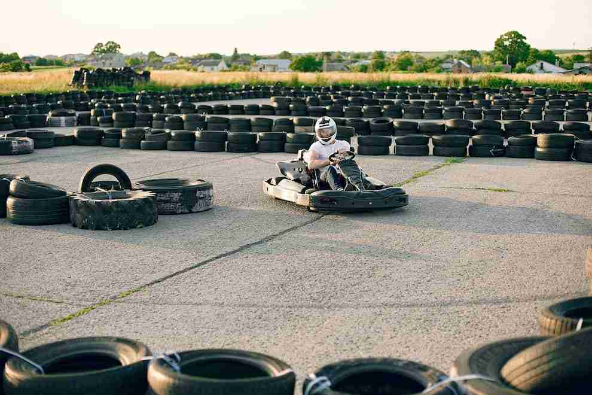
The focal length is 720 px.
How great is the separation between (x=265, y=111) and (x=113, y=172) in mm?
16048

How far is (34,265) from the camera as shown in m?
5.84

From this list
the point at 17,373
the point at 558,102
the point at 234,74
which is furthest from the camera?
the point at 234,74

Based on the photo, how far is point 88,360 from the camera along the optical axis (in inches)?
138

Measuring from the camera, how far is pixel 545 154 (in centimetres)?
1259

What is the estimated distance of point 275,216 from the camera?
7797 millimetres

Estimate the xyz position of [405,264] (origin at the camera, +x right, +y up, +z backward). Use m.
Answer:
(0.89, -0.55, -5.84)

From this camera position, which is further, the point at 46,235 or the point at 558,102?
the point at 558,102

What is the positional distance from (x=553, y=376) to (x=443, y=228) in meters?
4.40

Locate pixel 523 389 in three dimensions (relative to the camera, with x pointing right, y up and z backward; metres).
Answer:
(0.92, -0.78, -2.90)

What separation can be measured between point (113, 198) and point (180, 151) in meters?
6.78

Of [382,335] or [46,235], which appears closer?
[382,335]

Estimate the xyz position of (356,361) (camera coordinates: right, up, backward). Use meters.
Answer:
(0.27, -0.73, -3.20)

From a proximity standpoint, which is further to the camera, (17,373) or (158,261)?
(158,261)

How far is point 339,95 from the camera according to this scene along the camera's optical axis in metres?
30.8

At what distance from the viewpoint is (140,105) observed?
856 inches

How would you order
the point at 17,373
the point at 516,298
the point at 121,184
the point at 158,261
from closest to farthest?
1. the point at 17,373
2. the point at 516,298
3. the point at 158,261
4. the point at 121,184

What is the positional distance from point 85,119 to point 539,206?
1463 centimetres

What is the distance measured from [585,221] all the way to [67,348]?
5.81 m

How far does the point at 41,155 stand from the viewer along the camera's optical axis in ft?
44.4

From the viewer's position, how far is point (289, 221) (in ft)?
24.6

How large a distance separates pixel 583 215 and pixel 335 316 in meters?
4.36

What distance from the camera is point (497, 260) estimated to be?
19.7ft
